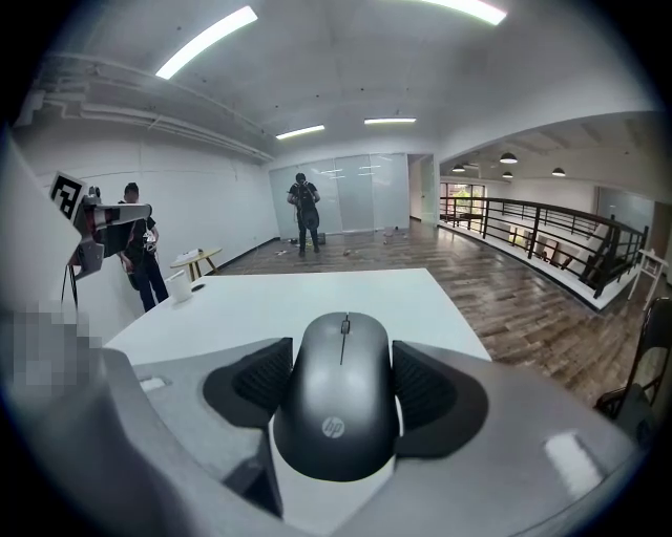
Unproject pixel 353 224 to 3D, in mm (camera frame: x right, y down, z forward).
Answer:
(377, -1269, 4503)

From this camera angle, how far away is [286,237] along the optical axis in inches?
189.74

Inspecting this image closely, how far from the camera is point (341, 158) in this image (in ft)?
12.380

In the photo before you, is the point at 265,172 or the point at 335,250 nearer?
the point at 335,250

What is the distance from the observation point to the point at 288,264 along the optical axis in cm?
269.6

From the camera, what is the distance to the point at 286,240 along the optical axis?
4.552m

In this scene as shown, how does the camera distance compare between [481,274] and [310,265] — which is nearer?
[481,274]

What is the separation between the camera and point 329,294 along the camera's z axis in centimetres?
35.2

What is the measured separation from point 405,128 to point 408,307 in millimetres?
5050

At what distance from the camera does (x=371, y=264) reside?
2.305 m

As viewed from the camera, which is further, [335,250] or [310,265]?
[335,250]

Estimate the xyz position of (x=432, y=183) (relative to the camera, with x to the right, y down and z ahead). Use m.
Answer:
(2.606, -2.443, 3.847)

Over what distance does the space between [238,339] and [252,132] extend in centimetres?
497.8

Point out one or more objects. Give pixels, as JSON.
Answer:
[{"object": "computer mouse", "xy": [337, 403]}]

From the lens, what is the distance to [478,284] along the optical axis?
55.39 inches

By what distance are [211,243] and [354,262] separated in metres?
2.700

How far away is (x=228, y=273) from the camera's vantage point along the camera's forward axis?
2.597m

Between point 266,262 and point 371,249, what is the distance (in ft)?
6.692
